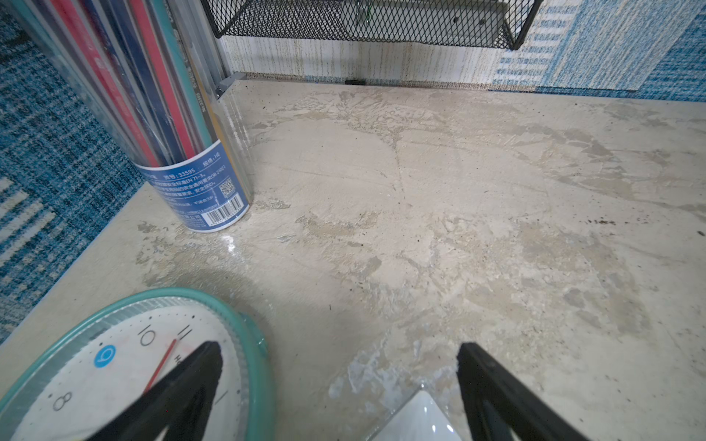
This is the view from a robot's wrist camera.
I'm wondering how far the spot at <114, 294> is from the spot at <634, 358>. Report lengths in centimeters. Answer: 33.4
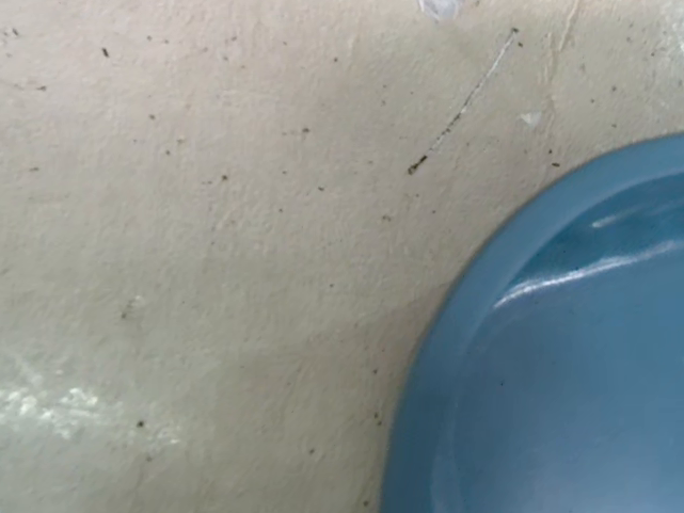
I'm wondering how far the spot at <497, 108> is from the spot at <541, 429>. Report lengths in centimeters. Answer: 6.6
